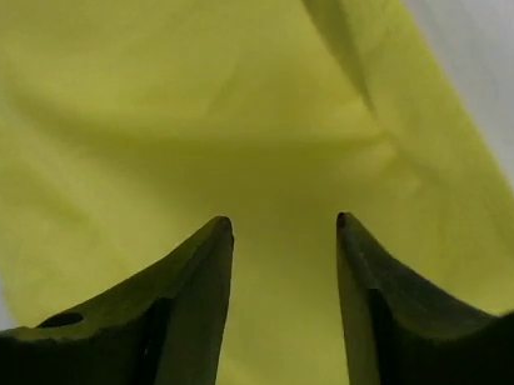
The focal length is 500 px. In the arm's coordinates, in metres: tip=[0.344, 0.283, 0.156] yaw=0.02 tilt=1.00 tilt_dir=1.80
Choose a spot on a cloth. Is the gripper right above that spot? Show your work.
Cloth: at (175, 71)
Spot straight below the gripper: (361, 217)
Offset right in the image ≈ -0.098 m
Offset up in the image ≈ 0.082 m
Image right, in the arm's axes = (cos(yaw), sin(yaw)) = (cos(0.02), sin(0.02)) = (1.000, 0.020)
Image up, in the arm's axes = (-sin(yaw), cos(yaw)) = (-0.020, 1.000)
Move = offset right × image right + offset up × image up = -0.098 × (1.000, 0.020) + 0.082 × (-0.020, 1.000) = (-0.100, 0.080) m
New position = tip + move = (0.344, 0.283) + (-0.100, 0.080) = (0.244, 0.363) m
Distance to move = √((-0.100)² + 0.080²) = 0.128 m
Lined up (within 0.02 m)? 0.128 ≥ 0.02, so no
